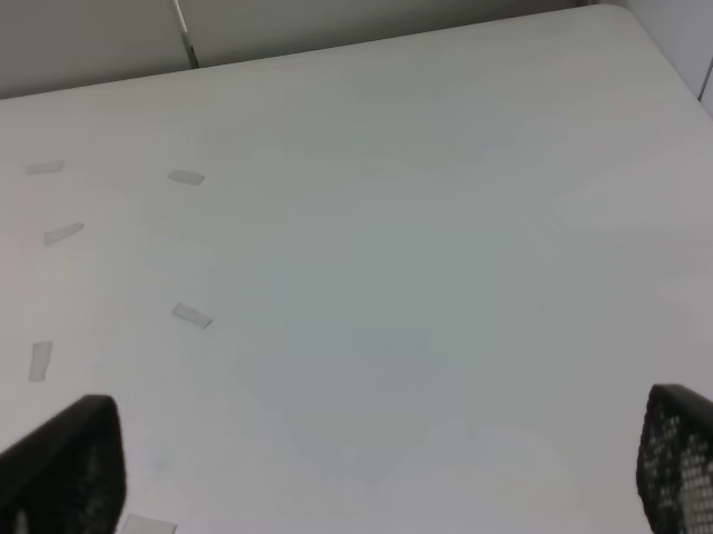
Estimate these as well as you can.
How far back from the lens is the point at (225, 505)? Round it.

Maybe 39 centimeters.

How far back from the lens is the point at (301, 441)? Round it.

Maybe 41 centimeters.

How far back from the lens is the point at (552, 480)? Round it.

Maybe 38 centimeters.

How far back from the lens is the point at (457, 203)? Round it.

Maybe 53 centimeters.

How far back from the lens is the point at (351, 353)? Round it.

Maybe 45 centimeters.

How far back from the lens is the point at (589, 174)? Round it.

Maybe 53 centimeters.

